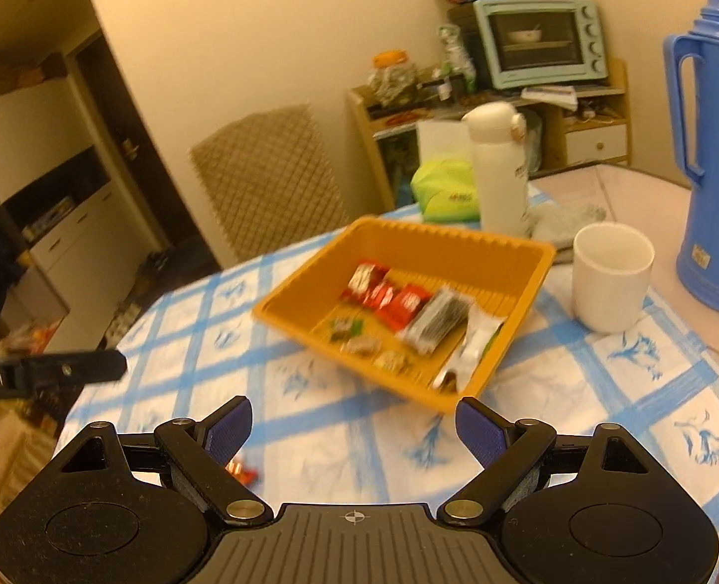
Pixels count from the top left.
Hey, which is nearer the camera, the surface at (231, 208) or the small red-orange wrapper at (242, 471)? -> The small red-orange wrapper at (242, 471).
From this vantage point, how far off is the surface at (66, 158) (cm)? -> Approx. 202.6 cm.
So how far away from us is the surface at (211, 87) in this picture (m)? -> Approx. 1.124 m.
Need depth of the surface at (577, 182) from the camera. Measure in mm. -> Approx. 555 mm.
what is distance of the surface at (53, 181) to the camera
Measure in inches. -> Approx. 78.4 in.
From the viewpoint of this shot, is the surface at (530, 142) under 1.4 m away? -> Yes.
